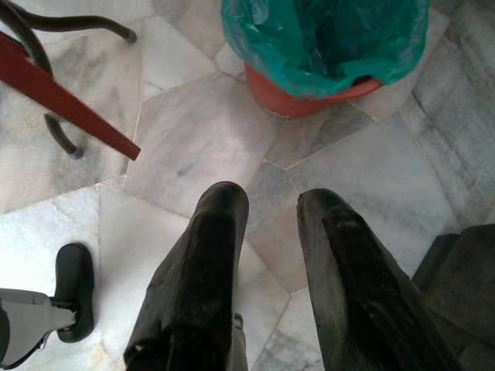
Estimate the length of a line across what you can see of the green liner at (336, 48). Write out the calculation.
Actual size: about 25.3 cm
Endpoints: (232, 48), (424, 48)
Apparent size = 424 - 232 = 192 px
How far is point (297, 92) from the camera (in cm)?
39.3
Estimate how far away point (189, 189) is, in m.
0.654
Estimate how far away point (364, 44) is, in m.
0.516
